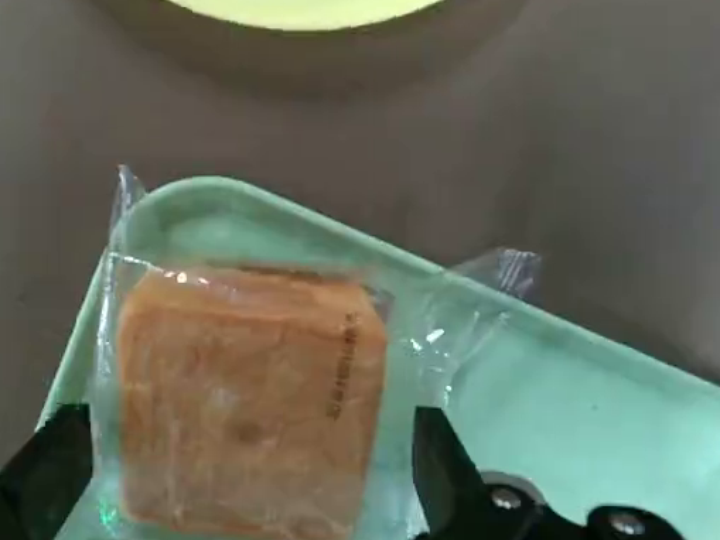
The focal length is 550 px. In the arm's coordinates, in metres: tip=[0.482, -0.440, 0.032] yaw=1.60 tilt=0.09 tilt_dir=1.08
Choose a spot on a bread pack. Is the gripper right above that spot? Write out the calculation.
Bread pack: pixel (241, 406)
Spot straight below the gripper: (256, 414)
Offset right in the picture ≈ -0.004 m
Offset up in the picture ≈ 0.007 m
Picture right, in the arm's axes = (cos(yaw), sin(yaw)) = (cos(1.60), sin(1.60)) = (-0.029, 1.000)
Picture up, in the arm's axes = (-sin(yaw), cos(yaw)) = (-1.000, -0.029)
Move = offset right * picture right + offset up * picture up = -0.004 * (-0.029, 1.000) + 0.007 * (-1.000, -0.029) = (-0.007, -0.004) m
Target = tip + move = (0.482, -0.440) + (-0.007, -0.004) = (0.475, -0.444) m
Distance to move = sqrt((-0.007)^2 + (-0.004)^2) = 0.008 m
Lined up (within 0.02 m)? 0.008 < 0.02, so yes
